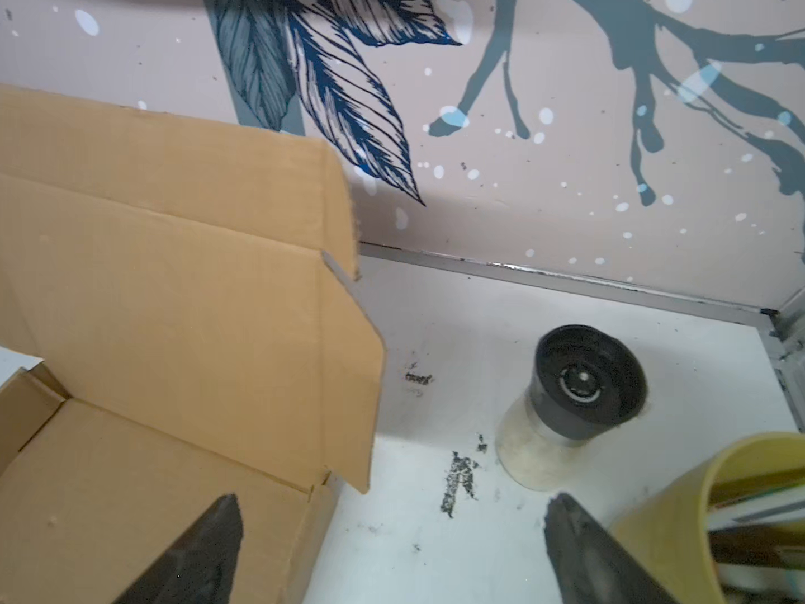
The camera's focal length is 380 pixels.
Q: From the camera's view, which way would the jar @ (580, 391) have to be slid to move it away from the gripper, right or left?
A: right
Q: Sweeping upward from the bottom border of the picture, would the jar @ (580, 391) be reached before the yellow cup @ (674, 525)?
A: no
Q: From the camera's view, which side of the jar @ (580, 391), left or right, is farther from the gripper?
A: right
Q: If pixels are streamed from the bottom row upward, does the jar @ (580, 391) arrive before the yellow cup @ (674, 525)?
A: no
